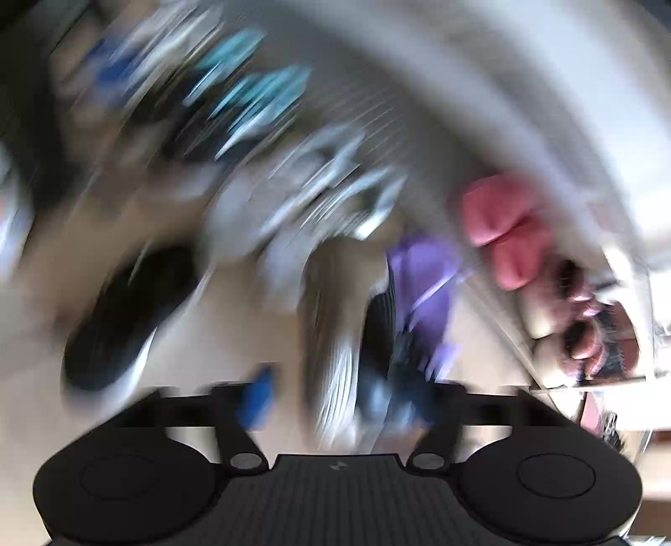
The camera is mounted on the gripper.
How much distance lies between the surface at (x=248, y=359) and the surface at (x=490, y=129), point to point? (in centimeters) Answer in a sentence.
The distance is about 64.0 centimetres.
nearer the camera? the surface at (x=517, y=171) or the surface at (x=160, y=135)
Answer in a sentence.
The surface at (x=160, y=135) is the nearer one.
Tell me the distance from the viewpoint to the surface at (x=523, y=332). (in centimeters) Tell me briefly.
Close to 52.9 centimetres.
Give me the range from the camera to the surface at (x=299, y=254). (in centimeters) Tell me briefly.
Looks like 36.4 centimetres.
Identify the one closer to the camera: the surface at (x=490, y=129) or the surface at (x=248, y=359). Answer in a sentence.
The surface at (x=248, y=359) is nearer the lens.
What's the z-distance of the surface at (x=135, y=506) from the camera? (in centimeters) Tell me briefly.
Somewhere near 3.7 centimetres.
